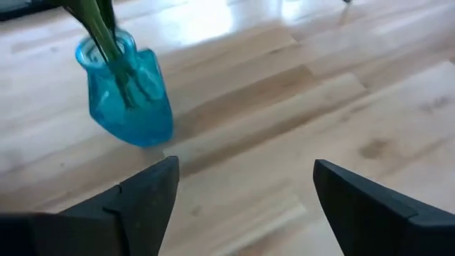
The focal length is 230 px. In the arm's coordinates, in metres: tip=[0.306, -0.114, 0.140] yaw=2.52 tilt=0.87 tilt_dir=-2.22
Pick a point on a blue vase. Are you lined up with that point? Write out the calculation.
Blue vase: pixel (129, 102)
Spot straight below the gripper: (234, 218)
Error right in the picture ≈ -0.095 m
Error up in the picture ≈ 0.081 m
Picture right, in the arm's axes = (cos(yaw), sin(yaw)) = (cos(2.52), sin(2.52)) = (-0.813, 0.582)
Picture up, in the arm's axes = (-sin(yaw), cos(yaw)) = (-0.582, -0.813)
Move = error right × picture right + error up × picture up = -0.095 × (-0.813, 0.582) + 0.081 × (-0.582, -0.813) = (0.030, -0.121) m
New position = tip + move = (0.306, -0.114) + (0.030, -0.121) = (0.336, -0.235) m
Distance to move = √(0.030² + (-0.121)²) = 0.125 m
Lined up (within 0.02 m)? 0.125 ≥ 0.02, so no
